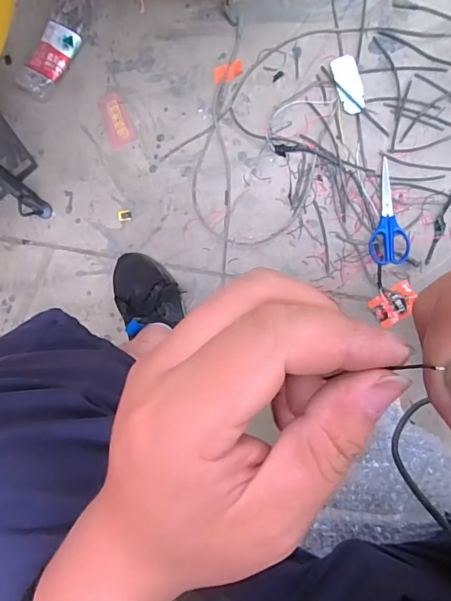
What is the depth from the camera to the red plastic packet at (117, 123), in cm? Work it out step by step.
Edges: (105, 95), (126, 144)
Physical span parallel to the image plane ≈ 9.2 cm
Apparent span = √((126 - 105)² + (144 - 95)²) = 53 px
Focal length ≈ 440 px
Depth = focal length · physical span / apparent span = 440 · 9.2 / 53 = 76.4 cm
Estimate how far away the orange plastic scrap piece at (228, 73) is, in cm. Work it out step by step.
Edges: (213, 77), (243, 67)
Physical span parallel to the image plane ≈ 5.2 cm
Apparent span = √((243 - 213)² + (77 - 67)²) = 32 px
Depth = focal length · physical span / apparent span = 440 · 5.2 / 32 = 71.5 cm
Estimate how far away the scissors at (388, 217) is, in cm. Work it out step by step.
Edges: (384, 156), (384, 265)
Physical span parallel to the image plane ≈ 17.0 cm
Apparent span = 265 - 156 = 109 px
Depth = focal length · physical span / apparent span = 440 · 17.0 / 109 = 68.6 cm
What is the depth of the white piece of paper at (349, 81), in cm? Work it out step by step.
Edges: (341, 56), (357, 113)
Physical span parallel to the image plane ≈ 9.4 cm
Apparent span = √((357 - 341)² + (113 - 56)²) = 59 px
Depth = focal length · physical span / apparent span = 440 · 9.4 / 59 = 70.1 cm
